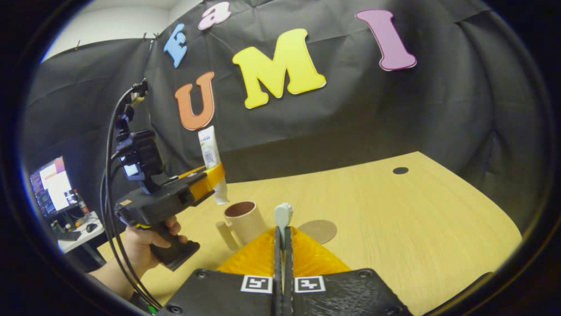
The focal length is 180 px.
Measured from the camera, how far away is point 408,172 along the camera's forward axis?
449mm

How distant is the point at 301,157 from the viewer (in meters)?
0.702

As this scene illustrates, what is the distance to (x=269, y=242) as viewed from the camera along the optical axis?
0.399 ft

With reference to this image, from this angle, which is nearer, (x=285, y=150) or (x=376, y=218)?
(x=376, y=218)

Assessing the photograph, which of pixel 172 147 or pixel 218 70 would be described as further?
pixel 172 147

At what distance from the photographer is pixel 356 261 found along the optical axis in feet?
0.758

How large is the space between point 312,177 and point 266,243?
564 mm

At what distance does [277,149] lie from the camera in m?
0.721

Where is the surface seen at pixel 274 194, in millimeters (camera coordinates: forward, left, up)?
(615, 21, -143)

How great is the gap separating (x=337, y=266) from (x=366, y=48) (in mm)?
671

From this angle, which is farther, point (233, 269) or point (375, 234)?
point (375, 234)

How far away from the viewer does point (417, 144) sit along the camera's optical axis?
523 mm

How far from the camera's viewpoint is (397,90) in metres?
0.477

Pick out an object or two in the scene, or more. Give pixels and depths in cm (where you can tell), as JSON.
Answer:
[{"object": "toothbrush", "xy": [283, 218], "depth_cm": 14.2}, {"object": "round coaster", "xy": [318, 231], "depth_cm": 35.0}, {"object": "toothpaste", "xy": [212, 158]}, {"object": "desktop", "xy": [418, 222], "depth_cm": 25.0}, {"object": "cup", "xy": [244, 220], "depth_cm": 31.9}]

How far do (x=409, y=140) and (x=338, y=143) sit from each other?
27.8cm

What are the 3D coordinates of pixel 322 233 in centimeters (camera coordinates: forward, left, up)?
(34.0, -8.7, -18.0)

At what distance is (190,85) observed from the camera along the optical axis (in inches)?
32.20

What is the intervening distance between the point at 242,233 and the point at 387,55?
2.368 feet
